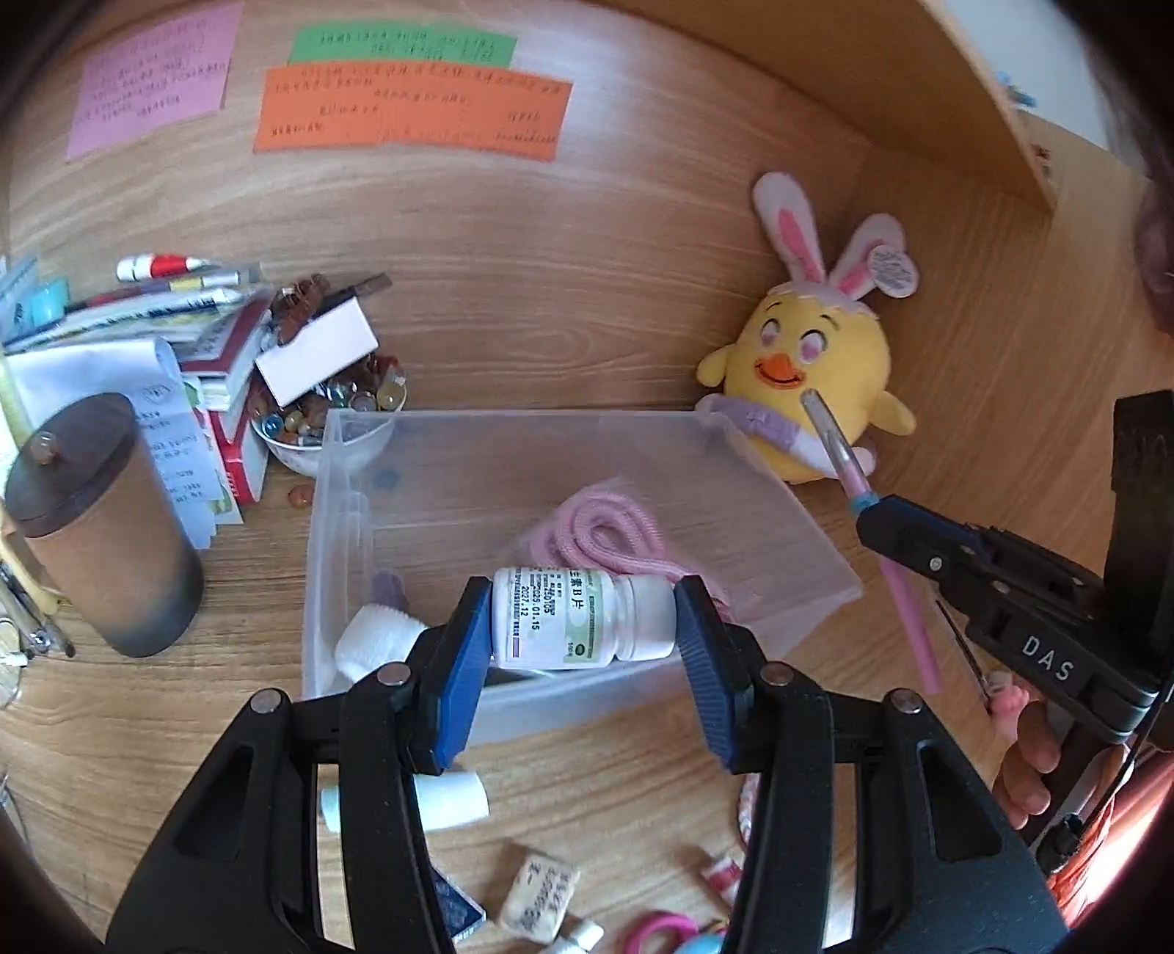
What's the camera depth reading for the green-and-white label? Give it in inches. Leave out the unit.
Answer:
4.3
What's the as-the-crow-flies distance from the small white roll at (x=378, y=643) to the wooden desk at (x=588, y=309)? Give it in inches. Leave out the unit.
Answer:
11.9
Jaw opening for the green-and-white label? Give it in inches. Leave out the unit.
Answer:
0.9
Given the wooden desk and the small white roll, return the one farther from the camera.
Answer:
wooden desk
